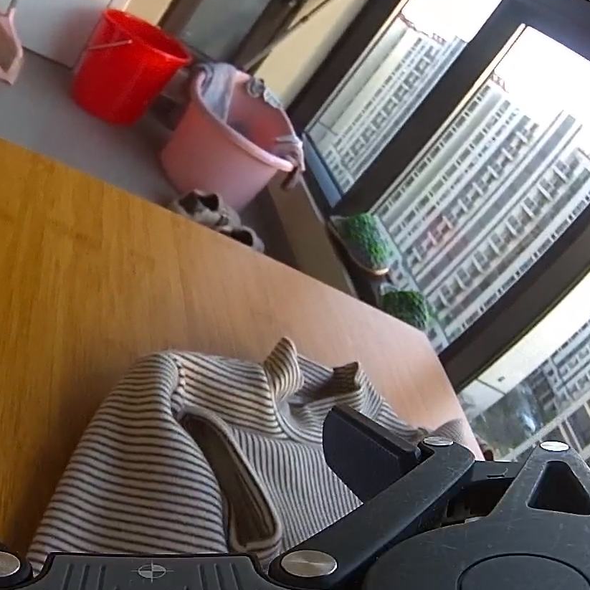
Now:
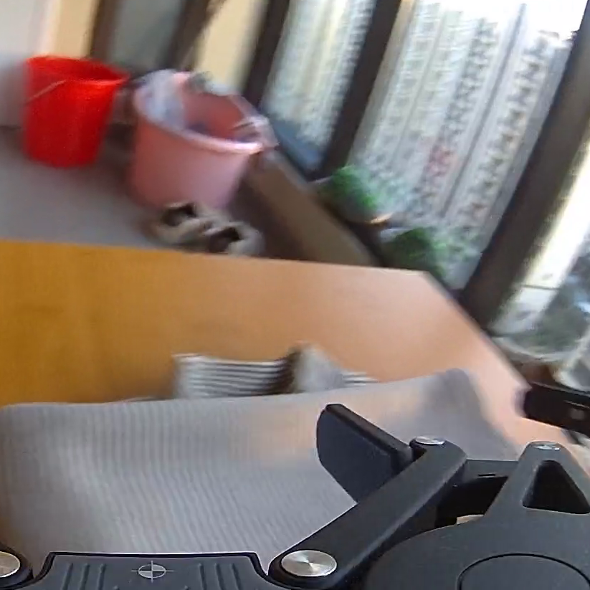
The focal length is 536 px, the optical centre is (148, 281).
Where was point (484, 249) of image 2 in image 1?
[458, 331]
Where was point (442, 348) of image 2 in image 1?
[419, 399]
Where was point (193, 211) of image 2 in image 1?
[213, 204]
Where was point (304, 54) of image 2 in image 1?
[359, 96]
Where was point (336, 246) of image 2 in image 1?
[331, 282]
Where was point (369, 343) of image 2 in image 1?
[374, 373]
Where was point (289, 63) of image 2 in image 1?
[341, 99]
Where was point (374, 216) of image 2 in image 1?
[378, 268]
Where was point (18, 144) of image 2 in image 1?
[67, 84]
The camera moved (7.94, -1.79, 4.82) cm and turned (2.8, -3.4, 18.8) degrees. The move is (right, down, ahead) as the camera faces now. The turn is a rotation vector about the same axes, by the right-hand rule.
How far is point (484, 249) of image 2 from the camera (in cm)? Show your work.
In image 1: (458, 331)
Lens distortion: too large to triangulate
Estimated depth ~ 90.7 cm
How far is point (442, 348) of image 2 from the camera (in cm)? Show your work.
In image 1: (419, 399)
Lens distortion: too large to triangulate
Estimated depth ~ 39.6 cm
